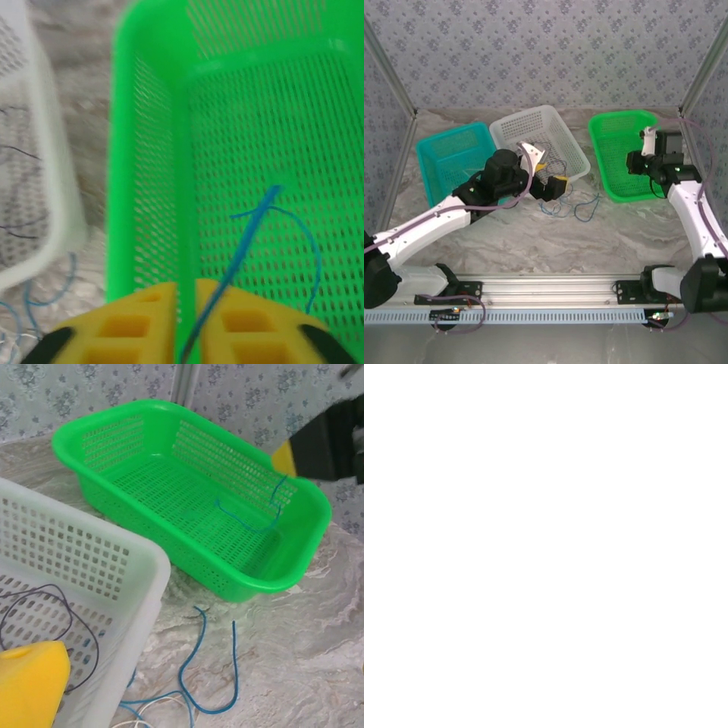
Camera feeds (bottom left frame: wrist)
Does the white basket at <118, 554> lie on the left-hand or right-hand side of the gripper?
left
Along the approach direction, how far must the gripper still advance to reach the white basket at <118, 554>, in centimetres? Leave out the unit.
20.8
